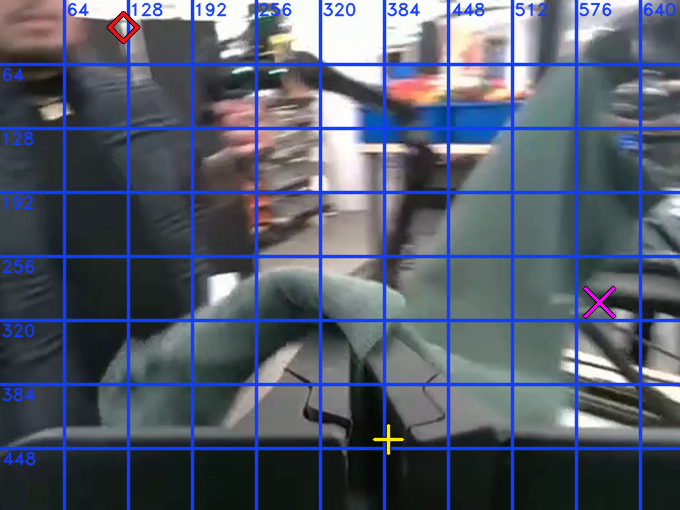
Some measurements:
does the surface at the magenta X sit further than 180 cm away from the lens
no

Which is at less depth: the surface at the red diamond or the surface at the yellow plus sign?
the surface at the yellow plus sign

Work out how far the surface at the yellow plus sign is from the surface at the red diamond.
approximately 253.3 cm

